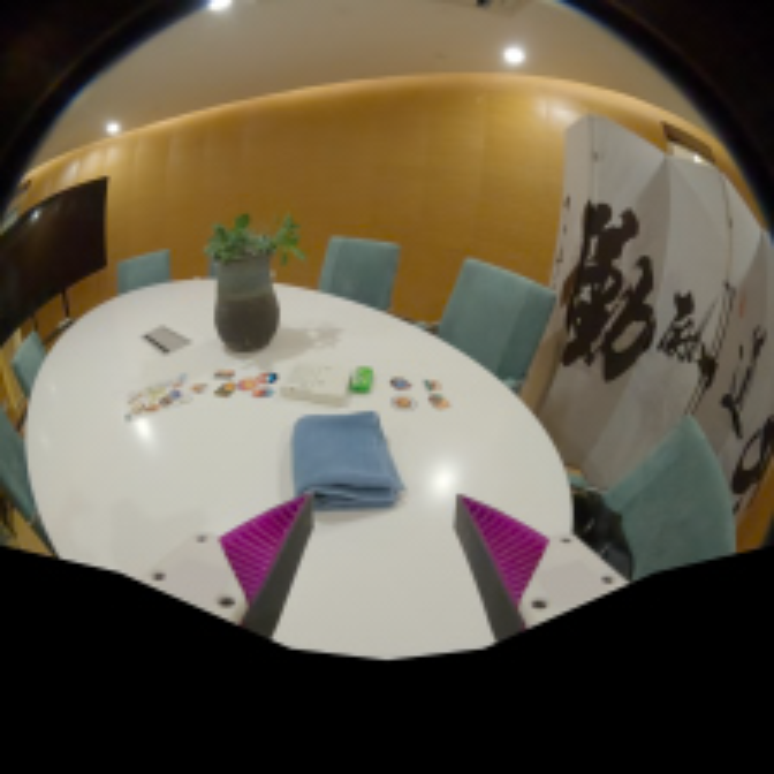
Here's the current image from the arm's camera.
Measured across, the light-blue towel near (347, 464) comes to 15.2 cm.
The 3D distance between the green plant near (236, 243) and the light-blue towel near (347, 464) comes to 62.7 cm.
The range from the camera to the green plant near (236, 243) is 65.6 cm.
